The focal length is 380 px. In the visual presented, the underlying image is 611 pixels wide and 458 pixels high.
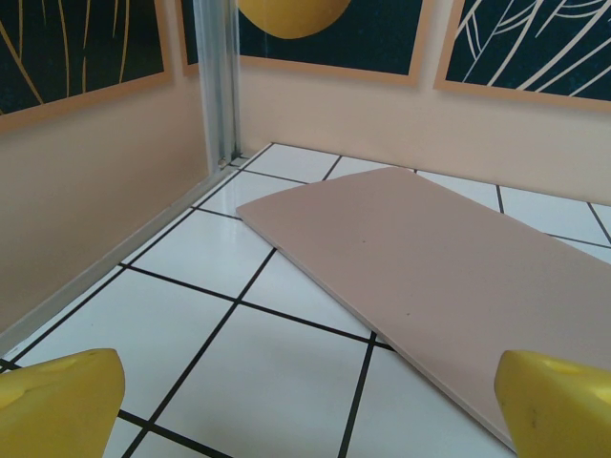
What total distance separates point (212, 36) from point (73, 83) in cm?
20.0

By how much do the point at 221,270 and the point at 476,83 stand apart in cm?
34.5

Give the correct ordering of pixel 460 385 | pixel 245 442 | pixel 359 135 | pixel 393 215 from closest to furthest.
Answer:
pixel 245 442 < pixel 460 385 < pixel 393 215 < pixel 359 135

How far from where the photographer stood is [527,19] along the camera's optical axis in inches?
14.82

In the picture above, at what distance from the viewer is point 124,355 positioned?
23.4cm

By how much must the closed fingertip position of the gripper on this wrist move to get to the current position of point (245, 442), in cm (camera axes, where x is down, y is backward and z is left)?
(7.5, -10.0, 3.1)

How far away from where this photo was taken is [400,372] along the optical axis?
233mm

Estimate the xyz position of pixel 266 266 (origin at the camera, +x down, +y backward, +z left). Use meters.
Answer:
(0.029, -0.314, 0.031)

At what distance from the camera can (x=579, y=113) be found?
15.72 inches

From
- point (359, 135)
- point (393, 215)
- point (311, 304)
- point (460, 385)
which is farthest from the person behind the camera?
point (359, 135)

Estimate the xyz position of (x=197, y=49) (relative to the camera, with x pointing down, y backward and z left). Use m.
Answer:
(-0.221, -0.454, 0.129)

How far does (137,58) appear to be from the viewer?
37.6cm

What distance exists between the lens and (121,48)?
355mm

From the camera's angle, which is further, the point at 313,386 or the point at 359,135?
the point at 359,135

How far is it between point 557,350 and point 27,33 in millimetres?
438

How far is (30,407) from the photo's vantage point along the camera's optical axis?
0.064 metres

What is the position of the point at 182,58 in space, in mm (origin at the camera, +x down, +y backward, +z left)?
(-203, -440, 142)

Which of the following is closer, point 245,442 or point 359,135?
point 245,442

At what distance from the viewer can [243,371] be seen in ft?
0.750

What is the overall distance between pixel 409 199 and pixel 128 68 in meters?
0.319

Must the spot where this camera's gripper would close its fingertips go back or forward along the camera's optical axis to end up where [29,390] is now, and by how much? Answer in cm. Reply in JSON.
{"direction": "back", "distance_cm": 2.4}

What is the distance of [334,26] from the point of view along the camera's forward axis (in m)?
0.438

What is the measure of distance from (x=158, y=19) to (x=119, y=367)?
0.410m

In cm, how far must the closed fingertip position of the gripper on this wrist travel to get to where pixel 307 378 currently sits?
14.4

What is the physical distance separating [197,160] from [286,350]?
12.97 inches

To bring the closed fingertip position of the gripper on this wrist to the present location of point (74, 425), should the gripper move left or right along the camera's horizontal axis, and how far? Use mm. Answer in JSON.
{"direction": "left", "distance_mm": 48}

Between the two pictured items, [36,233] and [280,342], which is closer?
[280,342]
